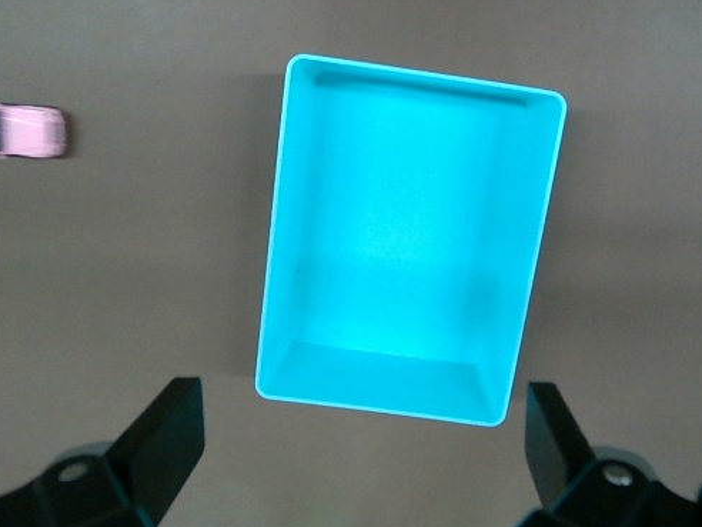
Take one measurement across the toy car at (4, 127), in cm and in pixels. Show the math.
Real size ≈ 5.3 cm
Edges: (2, 156), (7, 104)
Size in pixels = √((7 − 2)² + (156 − 104)²) = 52 px
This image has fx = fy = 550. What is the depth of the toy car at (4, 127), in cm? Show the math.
Depth = focal length × real size ÷ size in pixels = 550 × 5.3 ÷ 52 = 56.1 cm
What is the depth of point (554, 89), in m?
0.562
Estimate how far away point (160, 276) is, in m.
0.594
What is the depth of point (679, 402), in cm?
62.4
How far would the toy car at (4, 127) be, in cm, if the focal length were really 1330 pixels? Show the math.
Depth = focal length × real size ÷ size in pixels = 1330 × 5.3 ÷ 52 = 135.6 cm
